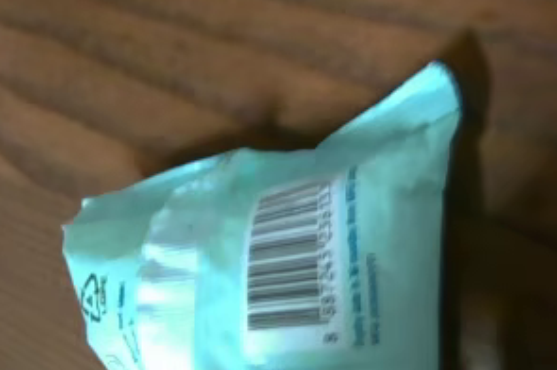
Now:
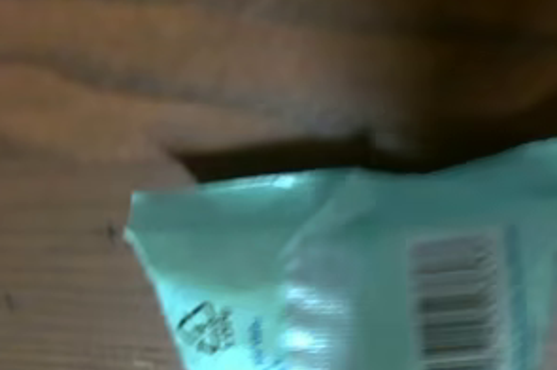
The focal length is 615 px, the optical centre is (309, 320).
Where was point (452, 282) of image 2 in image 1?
moved
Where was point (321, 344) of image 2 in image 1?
moved
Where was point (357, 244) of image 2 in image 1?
moved
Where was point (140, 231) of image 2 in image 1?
moved
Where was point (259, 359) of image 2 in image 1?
moved
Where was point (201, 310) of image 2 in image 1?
moved
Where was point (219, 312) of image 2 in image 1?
moved
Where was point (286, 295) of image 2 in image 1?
moved
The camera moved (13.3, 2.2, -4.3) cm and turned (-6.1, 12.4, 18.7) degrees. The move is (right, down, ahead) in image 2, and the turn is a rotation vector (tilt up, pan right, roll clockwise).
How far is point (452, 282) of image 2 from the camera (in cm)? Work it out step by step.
Match in image 1: it moved, so can't triangulate
Estimated depth ~ 10.9 cm
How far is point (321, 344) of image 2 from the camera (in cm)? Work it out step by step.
Match in image 1: it moved, so can't triangulate
Estimated depth ~ 11.2 cm
